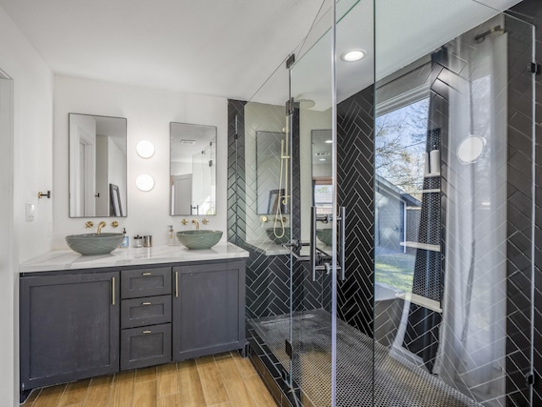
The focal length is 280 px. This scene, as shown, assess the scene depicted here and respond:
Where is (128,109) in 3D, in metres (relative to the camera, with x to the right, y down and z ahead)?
(-1.35, -0.89, 2.65)

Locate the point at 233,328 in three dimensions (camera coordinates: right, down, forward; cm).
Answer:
(-31, 104, 235)

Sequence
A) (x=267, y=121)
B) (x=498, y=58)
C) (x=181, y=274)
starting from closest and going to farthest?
(x=498, y=58)
(x=181, y=274)
(x=267, y=121)

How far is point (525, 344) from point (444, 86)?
1.64 m

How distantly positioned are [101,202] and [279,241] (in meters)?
1.66

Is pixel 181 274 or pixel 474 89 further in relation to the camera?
pixel 181 274

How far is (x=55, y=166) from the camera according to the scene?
2418 millimetres

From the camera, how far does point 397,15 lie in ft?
5.56

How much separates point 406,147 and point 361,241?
0.88m

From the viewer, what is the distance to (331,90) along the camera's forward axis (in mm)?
1587

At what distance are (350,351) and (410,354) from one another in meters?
0.43

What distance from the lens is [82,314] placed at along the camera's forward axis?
1.95 meters

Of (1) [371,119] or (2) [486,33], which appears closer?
(2) [486,33]

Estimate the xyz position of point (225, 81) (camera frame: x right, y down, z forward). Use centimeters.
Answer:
(-42, -111, 258)

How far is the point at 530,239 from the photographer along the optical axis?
62.4 inches

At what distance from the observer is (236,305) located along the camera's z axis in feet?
7.75

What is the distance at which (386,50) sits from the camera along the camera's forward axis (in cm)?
199

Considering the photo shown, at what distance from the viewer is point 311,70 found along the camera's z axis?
1.88 metres

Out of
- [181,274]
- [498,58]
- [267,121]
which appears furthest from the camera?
[267,121]

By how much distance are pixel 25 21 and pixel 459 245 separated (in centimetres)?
310

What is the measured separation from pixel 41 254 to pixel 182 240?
1.05m

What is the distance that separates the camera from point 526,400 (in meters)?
1.57
